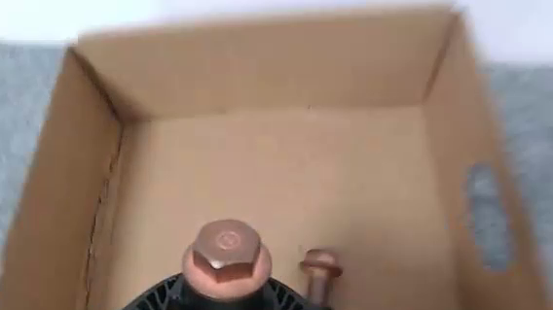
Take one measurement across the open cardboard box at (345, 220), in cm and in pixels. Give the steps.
True size: about 20.8 cm
Edge pixels: (19, 203), (529, 230)
Size in the image = sqrt((529 - 19)^2 + (230 - 203)^2) = 511 px
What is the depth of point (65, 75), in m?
0.233
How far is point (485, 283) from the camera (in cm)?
18.4
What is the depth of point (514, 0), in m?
0.240
